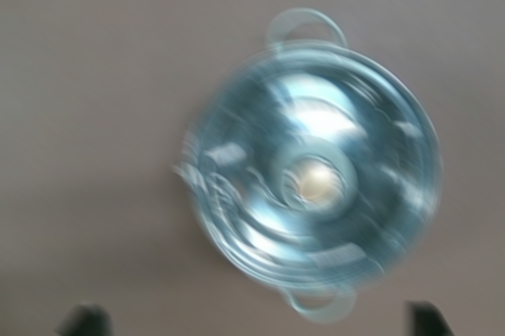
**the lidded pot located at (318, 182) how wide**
The lidded pot located at (318, 182) is approximately 0.245 m in width.

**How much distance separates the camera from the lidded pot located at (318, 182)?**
The lidded pot located at (318, 182) lies at roughly 0.447 m from the camera.

